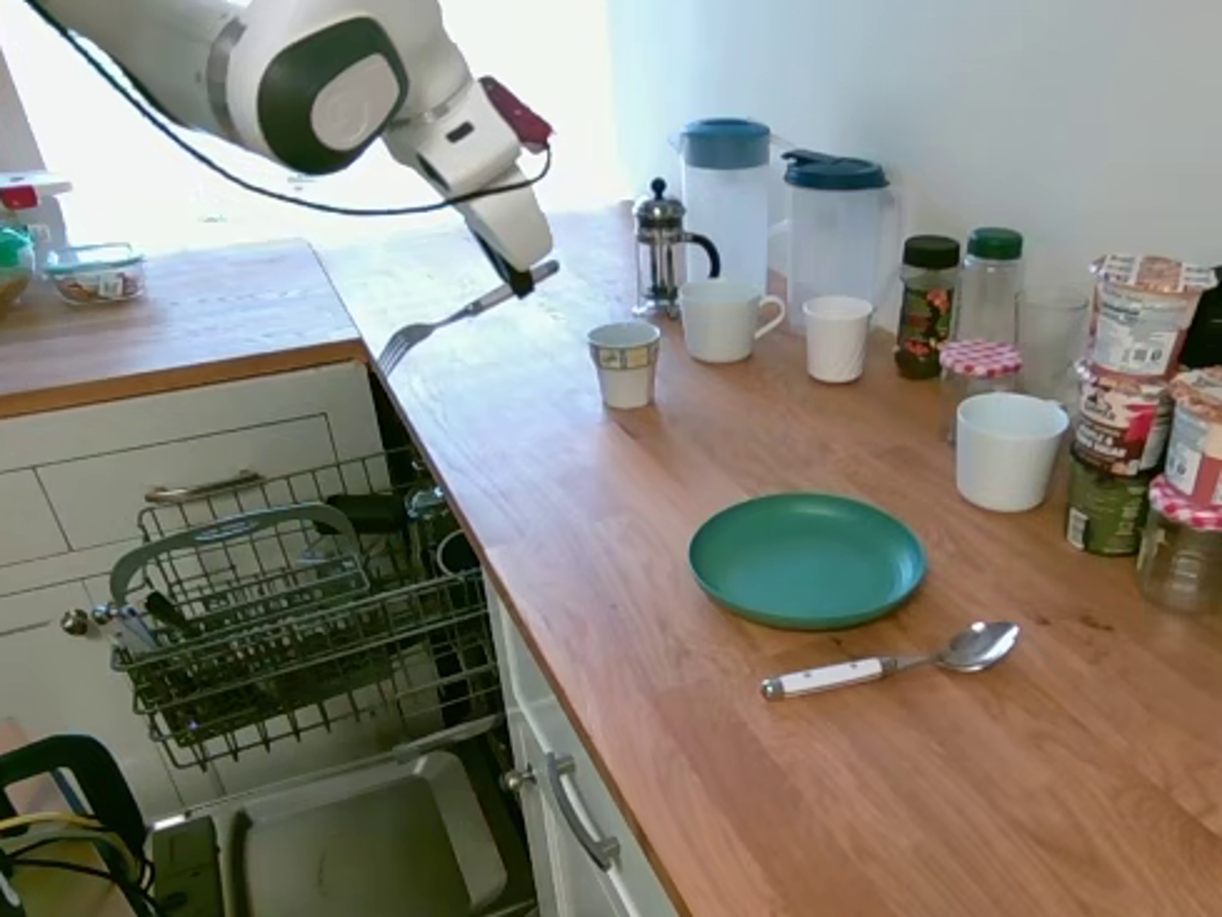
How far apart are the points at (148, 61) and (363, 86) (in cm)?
14.4
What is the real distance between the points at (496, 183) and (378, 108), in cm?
10.0
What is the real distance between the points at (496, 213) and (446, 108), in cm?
7.8
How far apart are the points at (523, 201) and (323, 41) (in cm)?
17.0
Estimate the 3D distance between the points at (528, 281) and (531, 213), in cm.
15.5
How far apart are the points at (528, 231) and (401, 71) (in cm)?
14.0
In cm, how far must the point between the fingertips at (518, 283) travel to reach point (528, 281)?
1.6
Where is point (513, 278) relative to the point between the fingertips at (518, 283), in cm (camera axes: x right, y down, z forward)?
0.2, 0.3, -2.7
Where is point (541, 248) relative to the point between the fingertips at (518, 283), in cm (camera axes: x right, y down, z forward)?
5.0, 1.1, -13.7
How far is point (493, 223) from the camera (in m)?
0.734
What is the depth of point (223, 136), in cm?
64.5
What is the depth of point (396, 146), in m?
0.719
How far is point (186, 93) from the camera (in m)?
0.633
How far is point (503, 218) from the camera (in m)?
0.736
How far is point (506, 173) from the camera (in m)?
0.728
